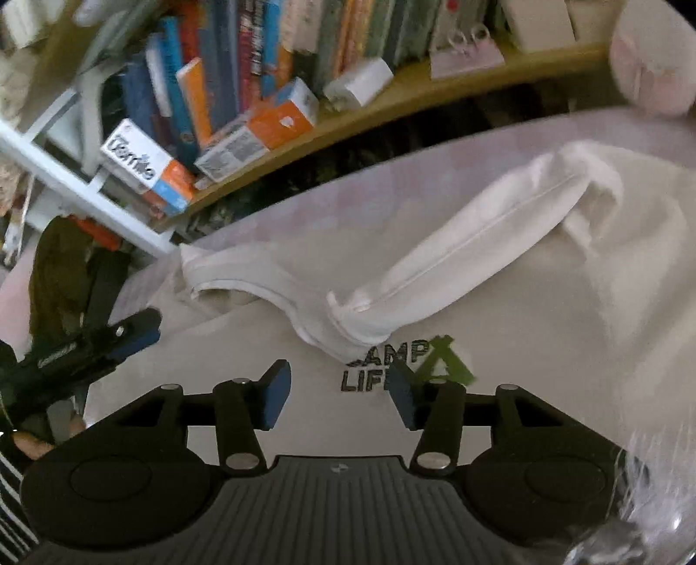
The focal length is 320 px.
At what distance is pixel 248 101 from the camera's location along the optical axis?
304 mm

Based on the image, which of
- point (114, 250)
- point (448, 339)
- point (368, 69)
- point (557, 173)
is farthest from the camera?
point (114, 250)

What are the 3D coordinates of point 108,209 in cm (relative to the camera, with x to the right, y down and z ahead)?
(-32.5, -11.4, 37.0)

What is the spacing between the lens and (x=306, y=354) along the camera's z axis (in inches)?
8.28

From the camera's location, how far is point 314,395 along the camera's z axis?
192 mm

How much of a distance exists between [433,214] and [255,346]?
16.0 cm

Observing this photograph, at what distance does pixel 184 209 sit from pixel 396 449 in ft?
1.22

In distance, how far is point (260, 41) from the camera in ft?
0.78

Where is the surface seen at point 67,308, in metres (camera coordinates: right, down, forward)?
(-0.496, 0.036, 0.445)

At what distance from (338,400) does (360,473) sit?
0.437 ft

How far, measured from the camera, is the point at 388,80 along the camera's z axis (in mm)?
244

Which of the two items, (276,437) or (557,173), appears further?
(276,437)

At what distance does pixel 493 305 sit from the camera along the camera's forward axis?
15.5 centimetres

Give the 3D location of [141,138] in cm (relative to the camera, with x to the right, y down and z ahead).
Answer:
(-23.8, -18.4, 31.2)

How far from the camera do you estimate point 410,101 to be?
0.740 ft

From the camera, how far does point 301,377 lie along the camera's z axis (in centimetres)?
20.4

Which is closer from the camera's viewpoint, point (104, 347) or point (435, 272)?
point (435, 272)

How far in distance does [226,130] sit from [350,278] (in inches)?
9.31

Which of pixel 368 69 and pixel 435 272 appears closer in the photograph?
pixel 435 272

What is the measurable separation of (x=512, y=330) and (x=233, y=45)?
33.7cm

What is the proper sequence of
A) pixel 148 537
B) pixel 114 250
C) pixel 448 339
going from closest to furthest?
pixel 148 537 → pixel 448 339 → pixel 114 250

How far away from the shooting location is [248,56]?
0.25 metres

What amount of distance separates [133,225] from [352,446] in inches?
16.95
